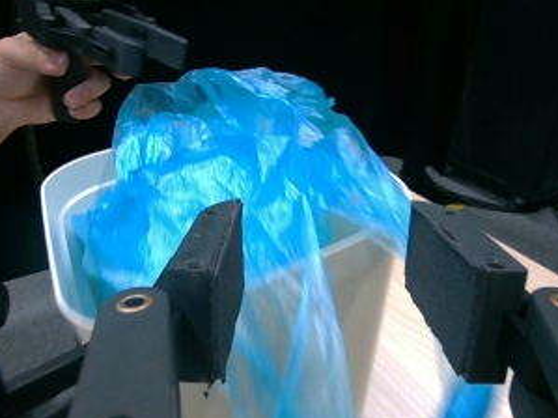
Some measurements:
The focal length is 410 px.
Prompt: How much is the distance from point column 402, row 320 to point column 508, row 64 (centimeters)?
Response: 141.8cm

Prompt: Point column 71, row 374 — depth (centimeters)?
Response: 6.6cm

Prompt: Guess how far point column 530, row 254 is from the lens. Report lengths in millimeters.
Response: 1518mm

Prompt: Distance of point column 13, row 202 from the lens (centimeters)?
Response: 127.8cm

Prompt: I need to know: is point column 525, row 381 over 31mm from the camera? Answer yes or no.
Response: Yes

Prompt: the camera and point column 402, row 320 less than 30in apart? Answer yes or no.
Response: Yes

